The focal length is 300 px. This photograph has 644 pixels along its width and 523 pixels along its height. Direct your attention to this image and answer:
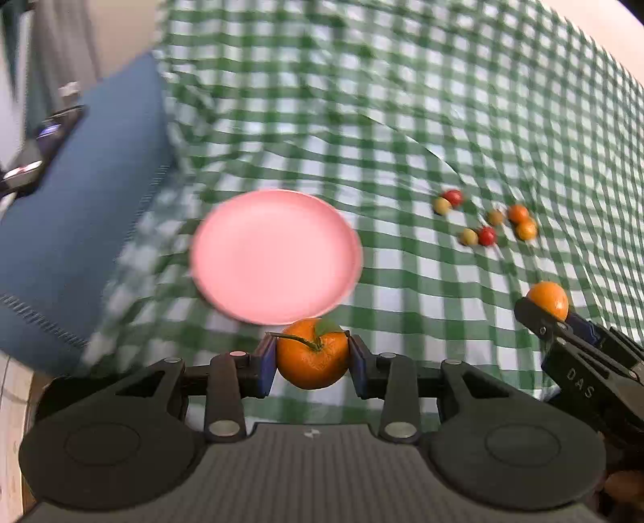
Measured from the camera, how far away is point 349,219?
42.0 centimetres

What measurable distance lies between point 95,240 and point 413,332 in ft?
1.20

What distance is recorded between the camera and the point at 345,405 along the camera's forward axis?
10.96 inches

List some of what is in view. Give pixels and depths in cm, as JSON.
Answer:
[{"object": "blue cushion", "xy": [81, 225], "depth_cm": 23.1}, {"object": "pink plate", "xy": [276, 256], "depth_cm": 36.5}, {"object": "green-and-white checked cloth", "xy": [403, 121], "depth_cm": 52.7}]

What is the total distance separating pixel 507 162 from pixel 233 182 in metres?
0.55

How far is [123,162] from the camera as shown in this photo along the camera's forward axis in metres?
0.29

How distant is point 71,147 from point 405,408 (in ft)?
1.26

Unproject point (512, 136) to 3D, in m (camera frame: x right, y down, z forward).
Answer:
(0.448, -0.296, 0.517)

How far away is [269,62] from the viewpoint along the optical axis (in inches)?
19.31

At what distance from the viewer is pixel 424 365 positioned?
0.30 metres

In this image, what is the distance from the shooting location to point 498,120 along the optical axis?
0.52 meters

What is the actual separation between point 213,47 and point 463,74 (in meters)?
0.53

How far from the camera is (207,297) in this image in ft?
1.06

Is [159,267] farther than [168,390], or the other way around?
[159,267]

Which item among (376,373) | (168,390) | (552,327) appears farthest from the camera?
(552,327)

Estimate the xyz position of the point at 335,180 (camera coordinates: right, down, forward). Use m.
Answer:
(0.034, -0.138, 0.459)

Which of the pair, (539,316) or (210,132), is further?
(210,132)

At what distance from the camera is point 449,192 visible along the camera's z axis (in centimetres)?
44.7
